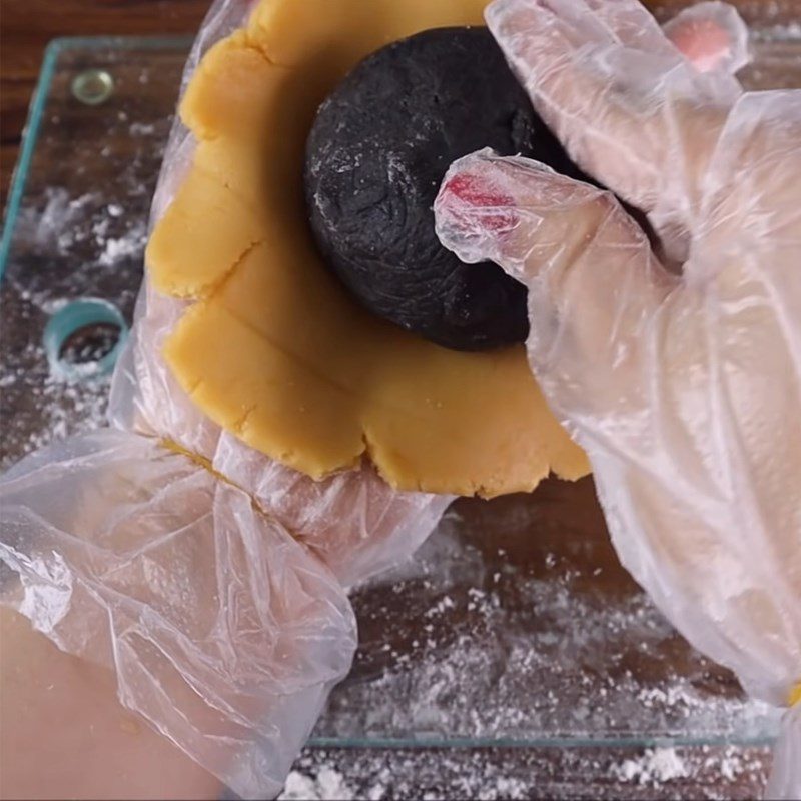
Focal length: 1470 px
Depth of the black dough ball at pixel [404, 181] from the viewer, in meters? Estimated at 0.312 meters.
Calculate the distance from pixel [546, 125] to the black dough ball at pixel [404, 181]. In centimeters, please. Straight line: 3.3 centimeters.
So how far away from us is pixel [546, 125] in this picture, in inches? Around 12.4 inches.
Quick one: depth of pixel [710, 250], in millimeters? Approximately 283 millimeters.
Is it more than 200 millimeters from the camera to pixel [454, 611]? yes
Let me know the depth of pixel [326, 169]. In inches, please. Estimated at 12.5 inches.
